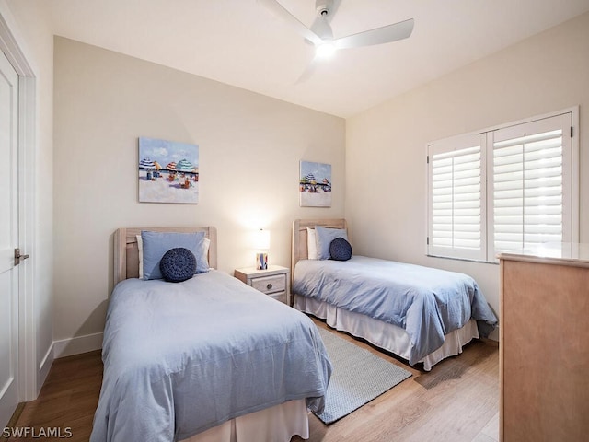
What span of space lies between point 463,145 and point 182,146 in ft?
9.64

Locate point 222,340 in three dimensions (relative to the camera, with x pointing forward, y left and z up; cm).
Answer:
(125, 33, -55)

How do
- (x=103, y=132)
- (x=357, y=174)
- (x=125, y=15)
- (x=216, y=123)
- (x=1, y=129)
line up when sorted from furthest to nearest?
(x=357, y=174) > (x=216, y=123) > (x=103, y=132) > (x=125, y=15) > (x=1, y=129)

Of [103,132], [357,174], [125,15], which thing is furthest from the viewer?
[357,174]

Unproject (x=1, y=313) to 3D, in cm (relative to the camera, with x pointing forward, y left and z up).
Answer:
(150, 161, -51)

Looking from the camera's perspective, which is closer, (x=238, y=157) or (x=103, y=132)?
(x=103, y=132)

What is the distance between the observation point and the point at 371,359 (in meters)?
2.29

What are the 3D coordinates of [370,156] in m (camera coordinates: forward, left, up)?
(3.89, -1.08, 0.93)

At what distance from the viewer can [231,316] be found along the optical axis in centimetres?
147

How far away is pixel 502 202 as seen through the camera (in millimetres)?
2572

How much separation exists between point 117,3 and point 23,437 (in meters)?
2.81

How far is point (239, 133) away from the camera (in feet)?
10.7

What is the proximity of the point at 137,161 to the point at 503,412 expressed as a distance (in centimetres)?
312

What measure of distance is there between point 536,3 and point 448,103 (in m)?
1.04

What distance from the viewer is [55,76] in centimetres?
230

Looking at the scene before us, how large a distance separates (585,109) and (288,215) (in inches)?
115

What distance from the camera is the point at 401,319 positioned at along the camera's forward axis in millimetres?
2158

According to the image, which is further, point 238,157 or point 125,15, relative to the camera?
point 238,157

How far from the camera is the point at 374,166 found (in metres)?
3.83

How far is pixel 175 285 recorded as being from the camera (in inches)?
83.7

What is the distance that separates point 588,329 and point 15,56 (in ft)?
9.64

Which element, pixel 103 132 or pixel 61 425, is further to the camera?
pixel 103 132

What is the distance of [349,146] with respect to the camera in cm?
422
